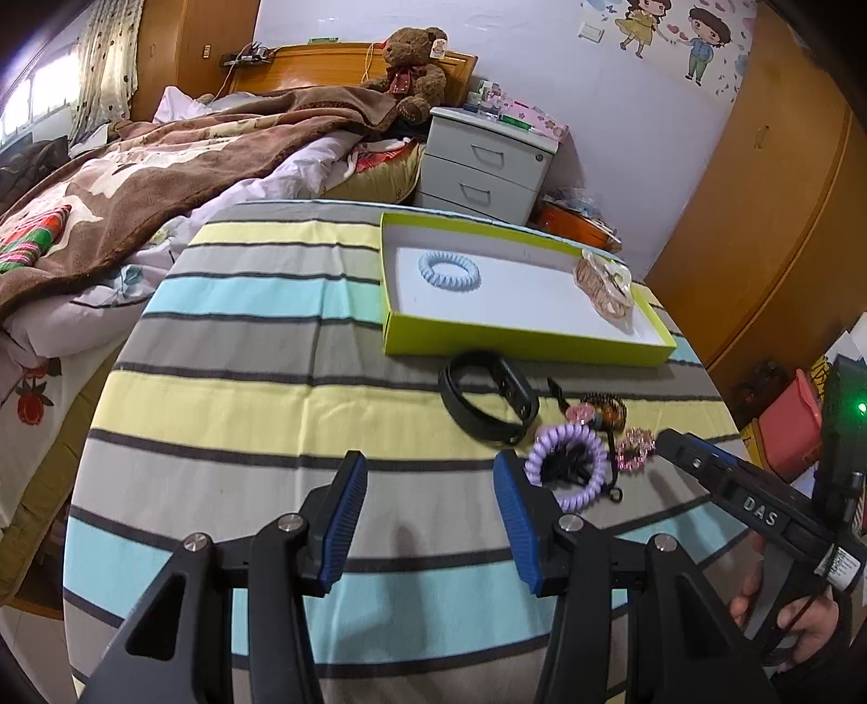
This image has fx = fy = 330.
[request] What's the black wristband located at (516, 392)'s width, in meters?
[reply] 0.066 meters.
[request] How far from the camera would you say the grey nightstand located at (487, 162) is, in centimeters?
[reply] 86.3 centimeters.
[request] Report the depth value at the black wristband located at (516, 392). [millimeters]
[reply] 203 millimeters.
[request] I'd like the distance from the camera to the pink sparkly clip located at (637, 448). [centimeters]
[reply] 20.2 centimeters.
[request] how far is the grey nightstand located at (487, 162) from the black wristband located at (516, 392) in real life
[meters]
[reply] 0.938 meters.
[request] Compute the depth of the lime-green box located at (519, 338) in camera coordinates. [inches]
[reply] 8.5 inches.
